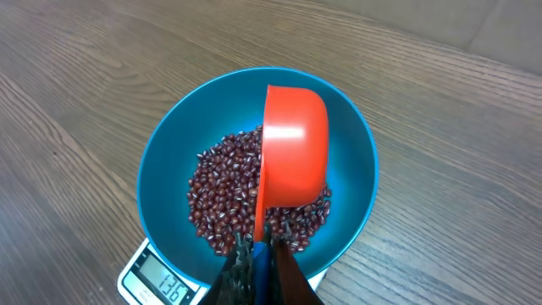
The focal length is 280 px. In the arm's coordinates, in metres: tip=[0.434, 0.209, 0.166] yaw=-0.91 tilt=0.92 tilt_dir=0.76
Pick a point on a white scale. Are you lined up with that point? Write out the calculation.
White scale: at (151, 284)
Spot straight below the gripper: (292, 279)
Offset right in the picture ~ -0.128 m
Offset up in the picture ~ -0.006 m
Picture right, in the arm's axes = (cos(yaw), sin(yaw)) = (cos(-0.91), sin(-0.91)) = (0.614, -0.790)
Picture up, in the arm's axes = (-sin(yaw), cos(yaw)) = (0.790, 0.614)
Move = offset right * picture right + offset up * picture up = -0.128 * (0.614, -0.790) + (-0.006) * (0.790, 0.614) = (-0.083, 0.097) m
New position = tip + move = (0.434, 0.209) + (-0.083, 0.097) = (0.351, 0.306) m
Distance to move = sqrt((-0.083)**2 + 0.097**2) = 0.128 m
Lined up (within 0.02 m)? 0.128 >= 0.02, so no
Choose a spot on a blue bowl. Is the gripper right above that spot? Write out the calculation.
Blue bowl: at (218, 111)
Spot straight below the gripper: (292, 279)
Offset right in the picture ~ -0.059 m
Offset up in the picture ~ 0.134 m
Picture right, in the arm's axes = (cos(yaw), sin(yaw)) = (cos(-0.91), sin(-0.91)) = (0.614, -0.790)
Picture up, in the arm's axes = (-sin(yaw), cos(yaw)) = (0.790, 0.614)
Move = offset right * picture right + offset up * picture up = -0.059 * (0.614, -0.790) + 0.134 * (0.790, 0.614) = (0.070, 0.129) m
New position = tip + move = (0.434, 0.209) + (0.070, 0.129) = (0.504, 0.338) m
Distance to move = sqrt(0.070**2 + 0.129**2) = 0.147 m
Lined up (within 0.02 m)? 0.147 >= 0.02, so no
